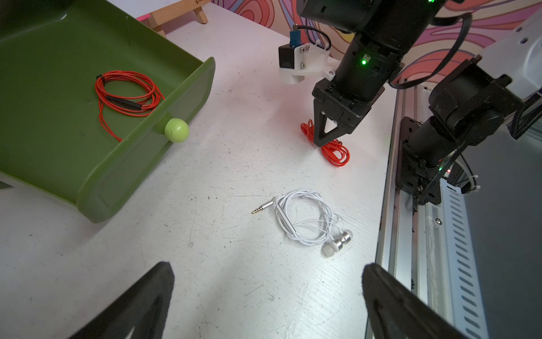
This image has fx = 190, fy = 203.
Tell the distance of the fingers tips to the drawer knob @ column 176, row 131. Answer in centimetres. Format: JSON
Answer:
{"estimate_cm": 15.7}
